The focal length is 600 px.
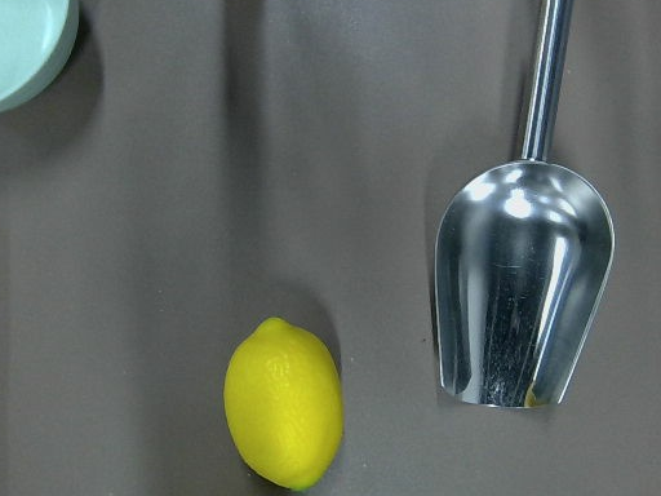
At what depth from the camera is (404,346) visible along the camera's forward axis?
367 mm

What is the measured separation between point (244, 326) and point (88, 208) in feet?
0.403

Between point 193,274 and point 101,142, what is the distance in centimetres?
10.2

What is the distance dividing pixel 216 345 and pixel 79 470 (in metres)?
0.113

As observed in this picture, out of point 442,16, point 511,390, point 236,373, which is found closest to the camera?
point 236,373

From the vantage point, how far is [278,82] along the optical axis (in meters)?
0.373

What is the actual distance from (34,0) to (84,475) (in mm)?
297

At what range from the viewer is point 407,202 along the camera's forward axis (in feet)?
1.210

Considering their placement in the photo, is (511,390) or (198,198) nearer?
(511,390)

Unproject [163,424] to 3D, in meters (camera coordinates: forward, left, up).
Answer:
(0.369, 0.102, -0.108)

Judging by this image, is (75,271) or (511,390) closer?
(511,390)

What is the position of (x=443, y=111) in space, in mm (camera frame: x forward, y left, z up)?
(370, -70, 85)

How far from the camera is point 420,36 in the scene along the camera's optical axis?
0.371 metres

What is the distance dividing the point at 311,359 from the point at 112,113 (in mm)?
200

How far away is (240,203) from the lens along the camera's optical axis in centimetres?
37.2

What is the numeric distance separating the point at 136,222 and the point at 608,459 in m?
0.322

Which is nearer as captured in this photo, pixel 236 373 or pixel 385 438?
pixel 236 373

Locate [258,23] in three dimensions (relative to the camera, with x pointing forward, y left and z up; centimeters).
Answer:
(37.4, 4.5, 14.2)

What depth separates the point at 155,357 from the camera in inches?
14.59

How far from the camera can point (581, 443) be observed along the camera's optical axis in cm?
36.3

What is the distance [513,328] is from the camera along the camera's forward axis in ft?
1.123

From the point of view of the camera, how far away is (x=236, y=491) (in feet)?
1.205

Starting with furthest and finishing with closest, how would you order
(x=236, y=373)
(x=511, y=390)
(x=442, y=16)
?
(x=442, y=16) → (x=511, y=390) → (x=236, y=373)
